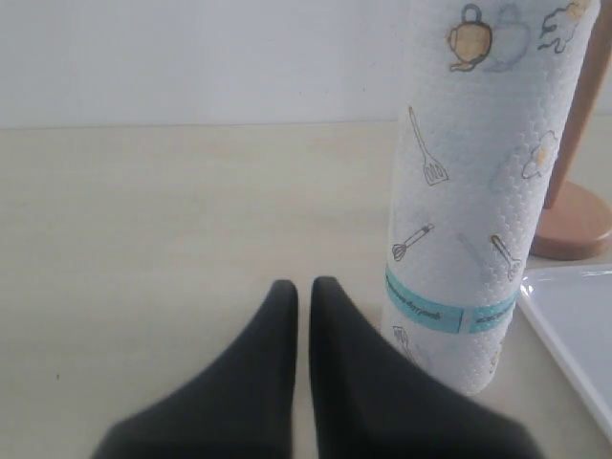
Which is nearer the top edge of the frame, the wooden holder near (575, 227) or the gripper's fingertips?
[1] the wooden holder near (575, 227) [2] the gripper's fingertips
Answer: [1] the wooden holder near (575, 227)
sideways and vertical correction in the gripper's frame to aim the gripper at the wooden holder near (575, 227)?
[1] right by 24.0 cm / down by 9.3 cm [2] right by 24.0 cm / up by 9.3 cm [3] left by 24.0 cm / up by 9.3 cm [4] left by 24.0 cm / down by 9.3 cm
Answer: [1] right by 24.0 cm / down by 9.3 cm
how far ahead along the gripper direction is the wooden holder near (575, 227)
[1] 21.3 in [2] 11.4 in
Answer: [2] 11.4 in
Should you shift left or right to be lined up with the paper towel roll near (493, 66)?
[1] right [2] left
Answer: [1] right
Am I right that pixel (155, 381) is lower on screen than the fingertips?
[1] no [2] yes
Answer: [2] yes
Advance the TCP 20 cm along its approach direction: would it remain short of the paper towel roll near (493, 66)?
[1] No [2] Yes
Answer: [1] No
